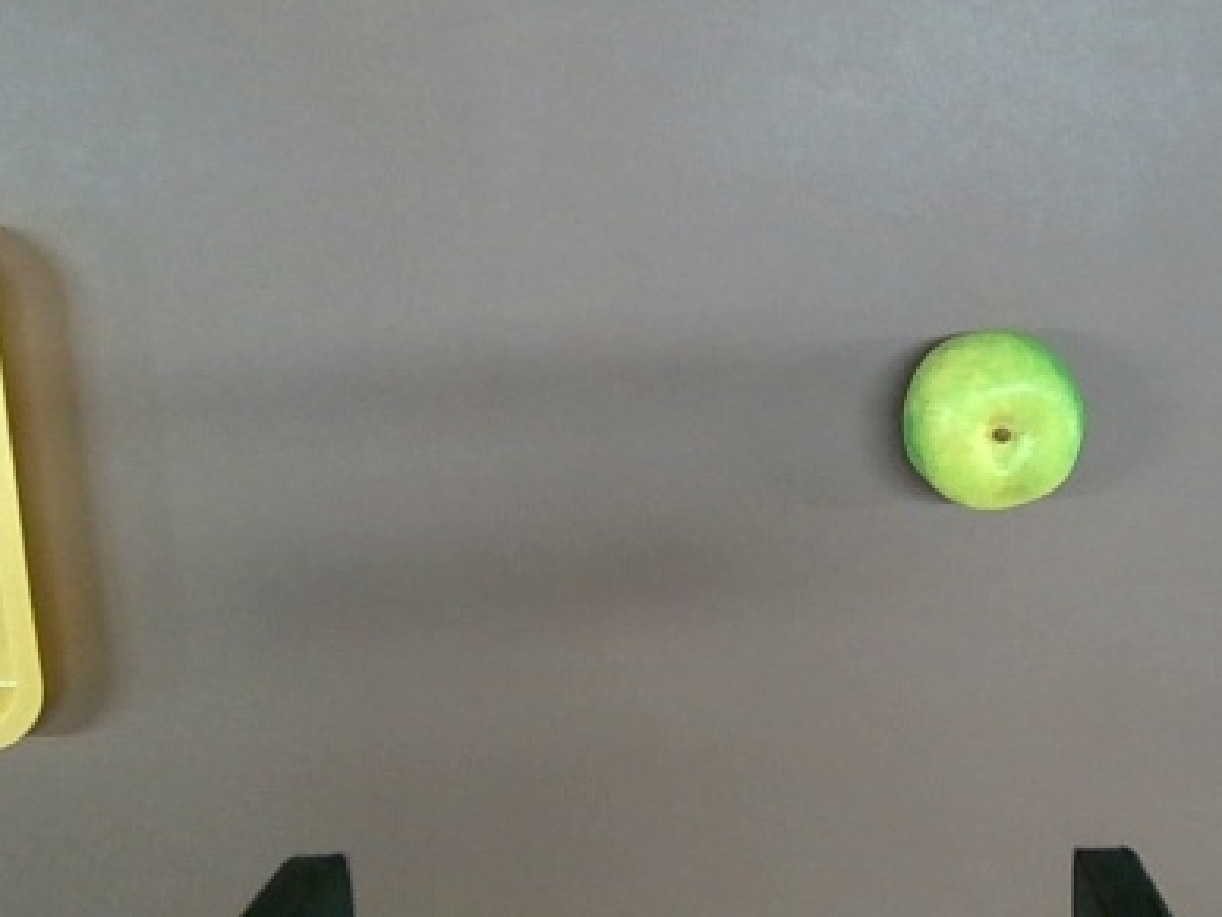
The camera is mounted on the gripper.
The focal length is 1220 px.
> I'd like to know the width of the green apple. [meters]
0.078 metres
